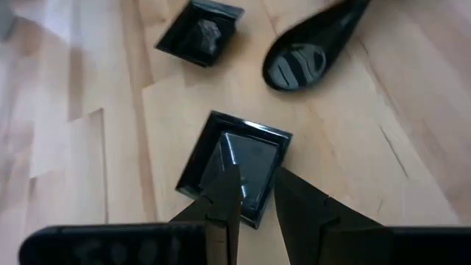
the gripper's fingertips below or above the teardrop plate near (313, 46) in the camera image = below
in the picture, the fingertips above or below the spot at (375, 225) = above
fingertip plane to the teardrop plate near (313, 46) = 4 in
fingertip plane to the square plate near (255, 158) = 2 in
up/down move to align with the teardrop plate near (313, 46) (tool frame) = up: 2 in
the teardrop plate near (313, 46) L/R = right
